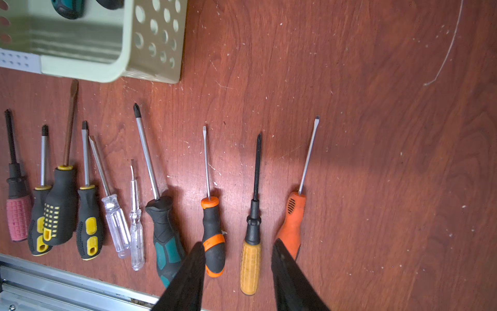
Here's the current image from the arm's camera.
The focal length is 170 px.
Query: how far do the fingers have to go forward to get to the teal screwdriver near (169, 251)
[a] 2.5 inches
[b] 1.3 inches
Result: a
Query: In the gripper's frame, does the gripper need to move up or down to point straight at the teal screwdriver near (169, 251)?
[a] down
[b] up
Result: a
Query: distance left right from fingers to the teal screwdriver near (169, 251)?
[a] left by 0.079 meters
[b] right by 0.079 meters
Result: a
